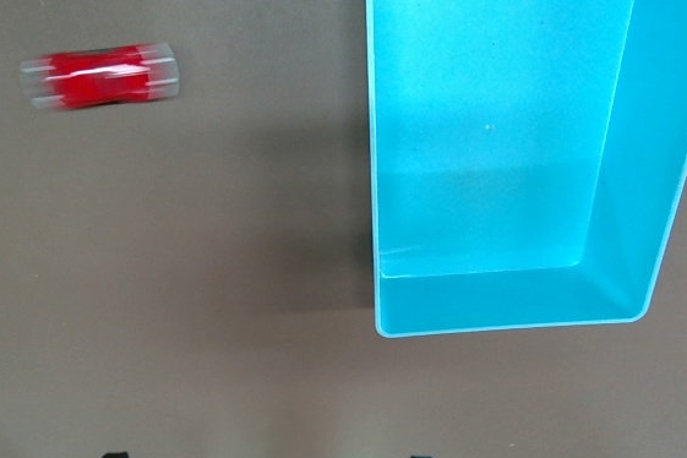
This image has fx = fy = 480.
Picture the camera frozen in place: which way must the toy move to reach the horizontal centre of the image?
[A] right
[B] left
A
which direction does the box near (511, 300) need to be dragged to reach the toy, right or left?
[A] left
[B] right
A
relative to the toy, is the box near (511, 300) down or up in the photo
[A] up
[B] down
B
